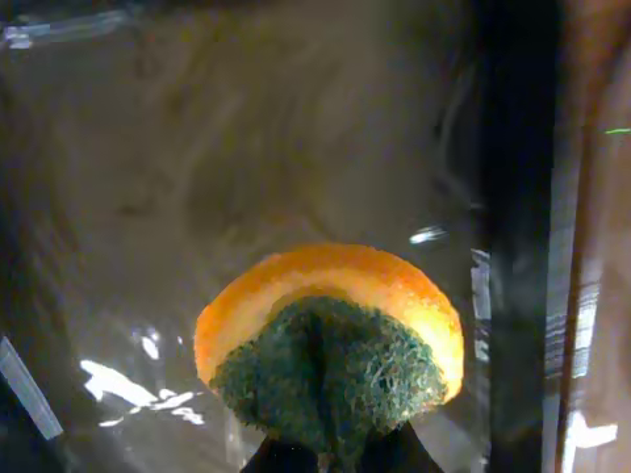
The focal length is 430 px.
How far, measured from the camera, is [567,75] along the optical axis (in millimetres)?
134

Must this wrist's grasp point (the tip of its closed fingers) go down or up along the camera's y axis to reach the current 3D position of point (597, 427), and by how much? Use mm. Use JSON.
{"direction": "down", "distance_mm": 62}

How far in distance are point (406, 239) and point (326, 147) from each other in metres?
0.044

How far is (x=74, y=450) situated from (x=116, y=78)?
0.474ft

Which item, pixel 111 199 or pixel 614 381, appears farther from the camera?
pixel 614 381

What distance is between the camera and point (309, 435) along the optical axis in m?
0.064

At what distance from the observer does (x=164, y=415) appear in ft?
0.572

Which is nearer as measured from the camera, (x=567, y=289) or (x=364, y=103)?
(x=364, y=103)

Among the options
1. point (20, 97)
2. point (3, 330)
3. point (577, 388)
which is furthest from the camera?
point (577, 388)

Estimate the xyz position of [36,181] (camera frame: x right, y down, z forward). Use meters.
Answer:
(-0.085, -0.017, 0.136)

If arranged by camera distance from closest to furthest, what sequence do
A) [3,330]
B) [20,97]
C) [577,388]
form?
1. [20,97]
2. [3,330]
3. [577,388]

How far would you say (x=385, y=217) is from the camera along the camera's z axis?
149 mm

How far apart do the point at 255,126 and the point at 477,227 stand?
0.086 m

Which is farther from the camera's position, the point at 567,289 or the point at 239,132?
the point at 567,289

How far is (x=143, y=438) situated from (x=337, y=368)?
138 millimetres

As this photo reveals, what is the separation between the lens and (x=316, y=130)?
0.446ft

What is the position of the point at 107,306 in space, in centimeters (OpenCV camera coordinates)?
(-7.3, 2.5, 15.4)

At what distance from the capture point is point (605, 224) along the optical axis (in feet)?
0.516

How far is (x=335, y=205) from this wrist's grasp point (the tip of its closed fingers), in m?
0.068

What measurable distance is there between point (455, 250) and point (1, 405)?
16.7cm

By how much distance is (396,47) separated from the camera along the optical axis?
0.128 m

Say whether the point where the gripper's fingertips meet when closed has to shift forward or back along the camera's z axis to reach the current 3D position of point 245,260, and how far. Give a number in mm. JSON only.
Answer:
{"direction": "forward", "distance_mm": 56}

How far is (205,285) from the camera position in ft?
0.503

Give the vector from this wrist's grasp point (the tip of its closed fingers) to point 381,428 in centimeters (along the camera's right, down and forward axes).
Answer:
(0.4, -0.4, -3.0)

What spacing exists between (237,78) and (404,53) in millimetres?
51

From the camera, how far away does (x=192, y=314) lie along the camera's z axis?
0.157 meters

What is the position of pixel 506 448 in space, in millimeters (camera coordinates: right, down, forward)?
(90, 100, 193)
